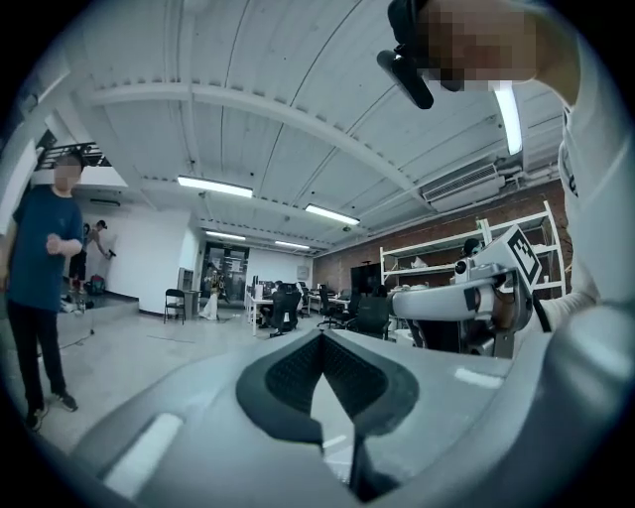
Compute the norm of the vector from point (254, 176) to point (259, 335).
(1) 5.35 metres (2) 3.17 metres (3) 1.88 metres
2
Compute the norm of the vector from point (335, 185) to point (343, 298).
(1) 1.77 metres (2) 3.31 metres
2
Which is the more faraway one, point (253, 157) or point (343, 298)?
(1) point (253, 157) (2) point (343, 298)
2
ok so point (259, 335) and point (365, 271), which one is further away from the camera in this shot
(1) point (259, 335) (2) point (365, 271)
2
